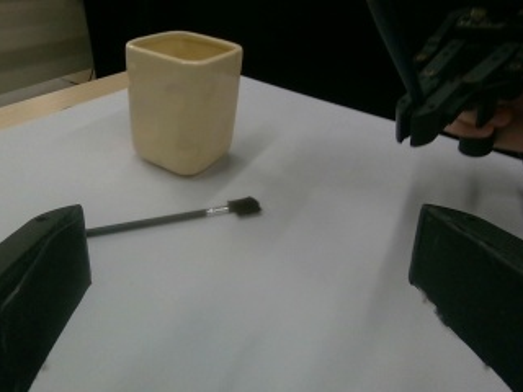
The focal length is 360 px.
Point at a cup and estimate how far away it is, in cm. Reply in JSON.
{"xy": [182, 62], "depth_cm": 26.7}
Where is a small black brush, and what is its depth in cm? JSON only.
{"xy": [244, 206], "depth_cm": 30.5}
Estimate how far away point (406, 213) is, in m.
0.320
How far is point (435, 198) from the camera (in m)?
0.343
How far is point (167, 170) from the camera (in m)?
0.343
